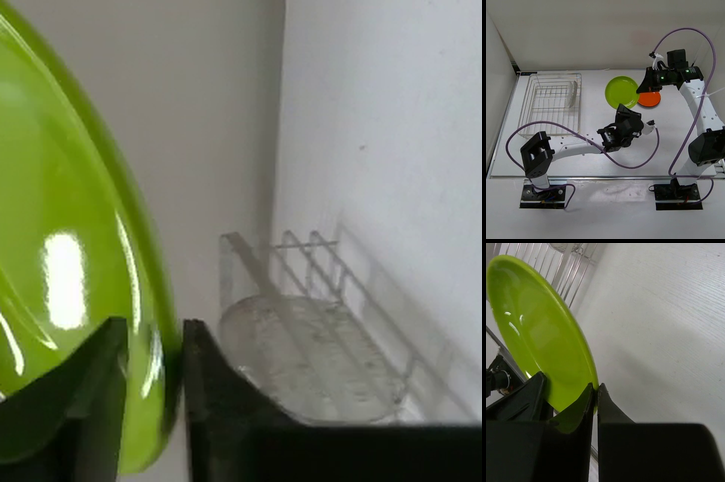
What depth would a depth sensor at the camera report for the rack at (305, 252)? Roughly is fine.

Roughly 641 mm

what depth is pixel (405, 34) at
Roughly is fine.

Roughly 423 mm

Looking at this photo, what's the depth of pixel (206, 15)? Roughly is fine.

Roughly 585 mm

Can you tell me whether pixel (49, 154) or pixel (429, 192) is closer to the camera?

Pixel (49, 154)

Taking depth into account, what's the distance between pixel (390, 265) and the rack at (305, 252)? Roughly is fine.

Roughly 154 mm

camera to pixel (390, 265) longer than camera to pixel (46, 64)?

Yes

Give me the depth of pixel (343, 9). Roughly is fine.

Roughly 492 mm

